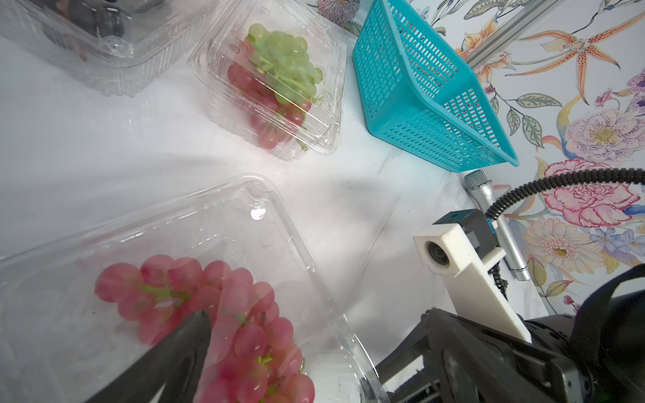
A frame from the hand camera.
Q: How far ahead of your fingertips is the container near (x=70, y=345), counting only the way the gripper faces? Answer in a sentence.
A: In the pointing direction, the distance still to close between the jaws and the container near (x=70, y=345) is 11 mm.
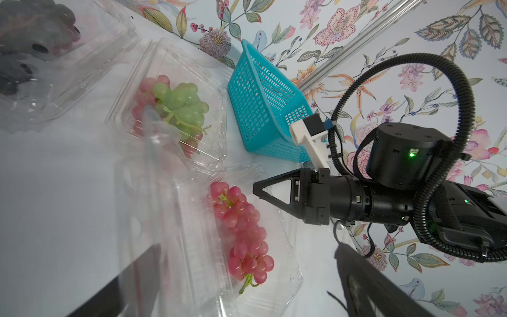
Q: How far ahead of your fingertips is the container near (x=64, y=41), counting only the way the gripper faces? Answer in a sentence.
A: In the pointing direction, the distance still to close between the jaws and the container near (x=64, y=41) is 163 mm.
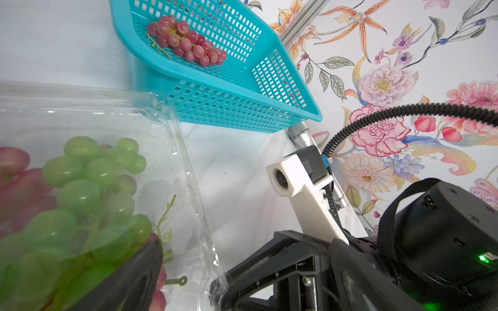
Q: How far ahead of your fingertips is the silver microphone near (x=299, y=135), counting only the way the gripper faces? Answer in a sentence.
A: In the pointing direction, the distance still to close between the jaws and the silver microphone near (x=299, y=135) is 334 mm.
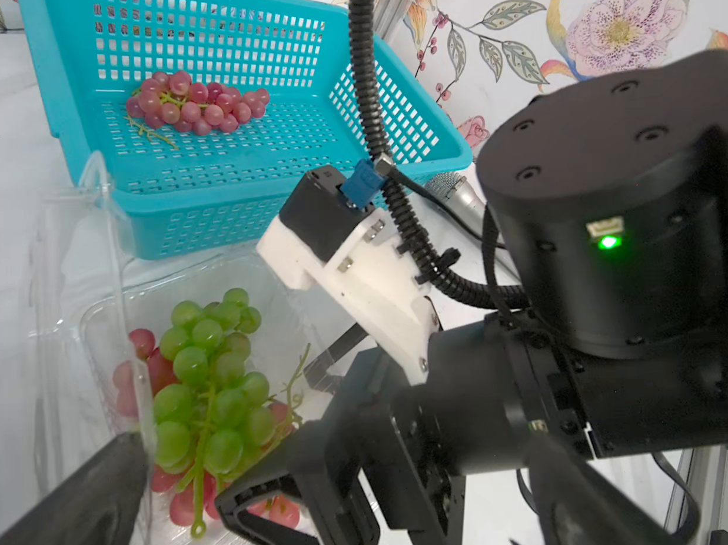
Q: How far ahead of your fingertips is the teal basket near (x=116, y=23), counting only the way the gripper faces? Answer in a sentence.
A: In the pointing direction, the distance still to close between the jaws and the teal basket near (x=116, y=23) is 341 mm.
